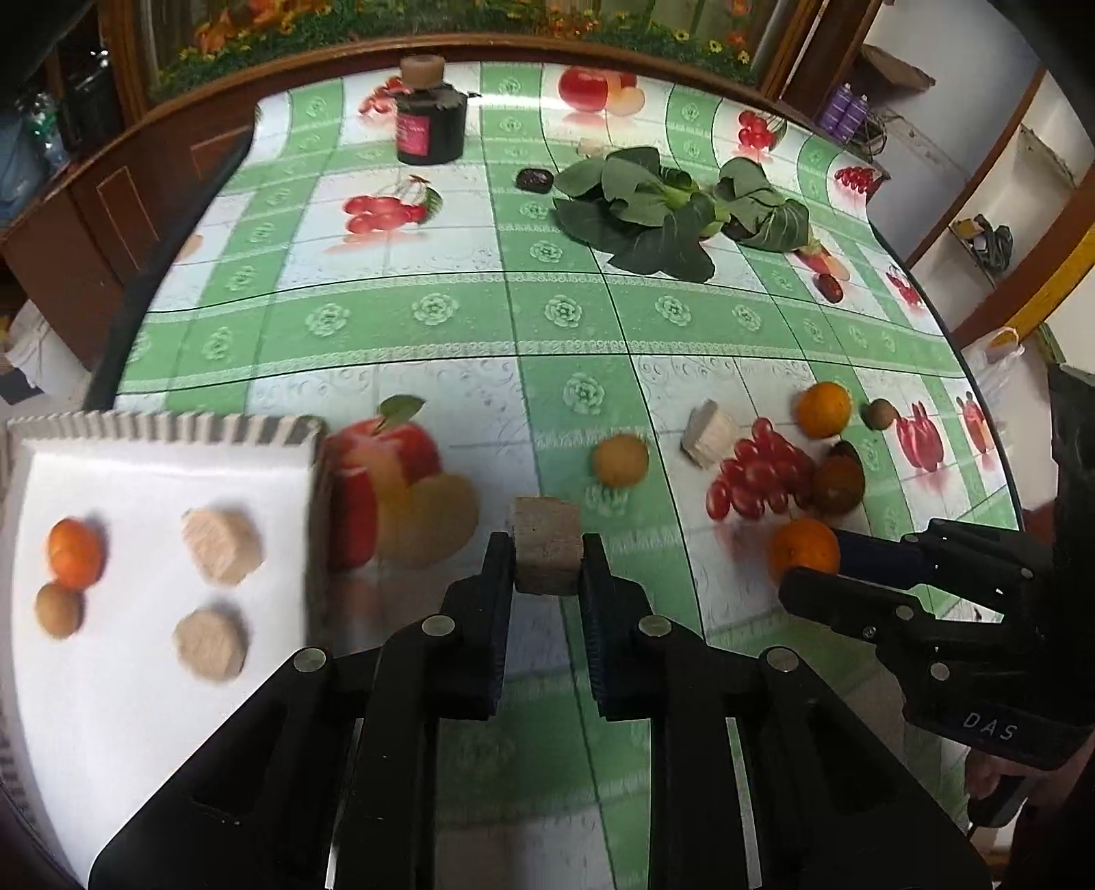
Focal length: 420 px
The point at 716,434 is 24 mm above the table.
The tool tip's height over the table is 32 mm.
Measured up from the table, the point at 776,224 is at 27 mm.
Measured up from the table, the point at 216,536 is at 25 mm.
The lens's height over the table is 164 mm.
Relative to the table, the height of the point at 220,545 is 24 mm.
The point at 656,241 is 16 mm above the table.
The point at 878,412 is 15 mm above the table.
